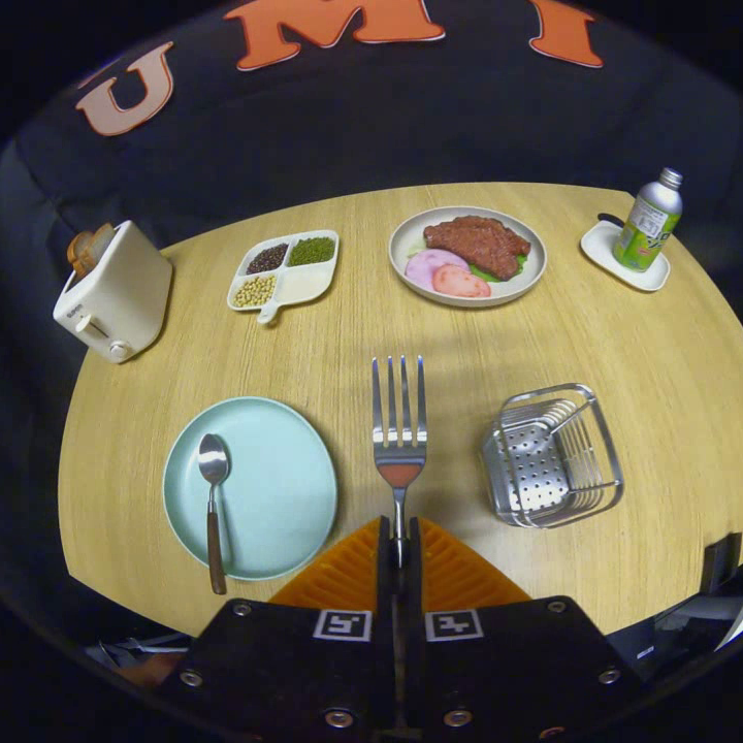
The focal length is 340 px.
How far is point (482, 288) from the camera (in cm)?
38.7
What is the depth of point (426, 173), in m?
0.561
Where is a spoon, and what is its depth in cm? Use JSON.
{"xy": [215, 465], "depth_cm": 31.9}
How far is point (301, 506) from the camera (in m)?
0.297
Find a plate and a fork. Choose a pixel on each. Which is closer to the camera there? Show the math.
Plate: at (275, 496), depth ≈ 30.6 cm
Fork: at (398, 465), depth ≈ 14.7 cm
Depths: 14.7 < 30.6
Answer: fork
